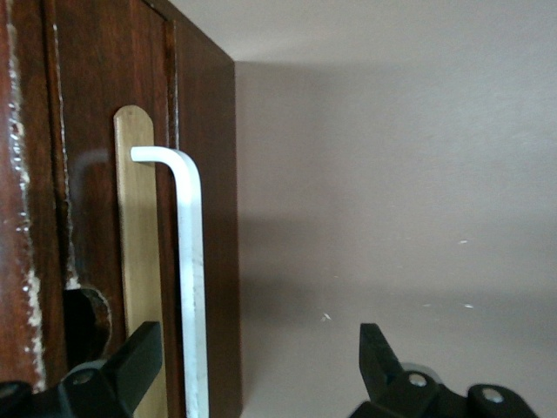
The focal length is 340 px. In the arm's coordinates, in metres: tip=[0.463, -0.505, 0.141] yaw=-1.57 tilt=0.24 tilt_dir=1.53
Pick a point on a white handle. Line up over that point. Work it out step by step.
White handle: pixel (191, 287)
Where the gripper would land: (310, 266)
Error right in the picture ≈ -0.030 m
Error up in the picture ≈ 0.027 m, ignoring height (the point only appears below the landing spot because of the viewpoint)
Picture right, in the arm's axes = (cos(yaw), sin(yaw)) = (cos(-1.57), sin(-1.57)) = (0.001, -1.000)
Picture up, in the arm's axes = (-sin(yaw), cos(yaw)) = (1.000, 0.001)
Move = error right · picture right + error up · picture up = -0.030 · (0.001, -1.000) + 0.027 · (1.000, 0.001) = (0.027, 0.030) m
Goal = tip + move = (0.463, -0.505) + (0.027, 0.030) = (0.490, -0.475) m
Distance to move = √(0.027² + 0.030²) = 0.040 m
Lined up to begin with (within 0.02 m)? 0.040 ≥ 0.02, so no
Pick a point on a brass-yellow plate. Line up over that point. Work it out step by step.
Brass-yellow plate: pixel (135, 244)
Where the gripper would land: (310, 266)
Error right in the picture ≈ -0.058 m
Error up in the picture ≈ 0.048 m
Picture right, in the arm's axes = (cos(yaw), sin(yaw)) = (cos(-1.57), sin(-1.57)) = (0.001, -1.000)
Picture up, in the arm's axes = (-sin(yaw), cos(yaw)) = (1.000, 0.001)
Move = error right · picture right + error up · picture up = -0.058 · (0.001, -1.000) + 0.048 · (1.000, 0.001) = (0.048, 0.058) m
Goal = tip + move = (0.463, -0.505) + (0.048, 0.058) = (0.511, -0.447) m
Distance to move = √(0.048² + 0.058²) = 0.075 m
Lined up to begin with (within 0.02 m)? 0.075 ≥ 0.02, so no
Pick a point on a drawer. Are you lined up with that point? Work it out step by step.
Drawer: pixel (96, 218)
Where the gripper would land: (310, 266)
Error right in the picture ≈ -0.062 m
Error up in the picture ≈ 0.063 m
Picture right, in the arm's axes = (cos(yaw), sin(yaw)) = (cos(-1.57), sin(-1.57)) = (0.001, -1.000)
Picture up, in the arm's axes = (-sin(yaw), cos(yaw)) = (1.000, 0.001)
Move = error right · picture right + error up · picture up = -0.062 · (0.001, -1.000) + 0.063 · (1.000, 0.001) = (0.063, 0.062) m
Goal = tip + move = (0.463, -0.505) + (0.063, 0.062) = (0.526, -0.443) m
Distance to move = √(0.063² + 0.062²) = 0.088 m
Lined up (within 0.02 m)? 0.088 ≥ 0.02, so no
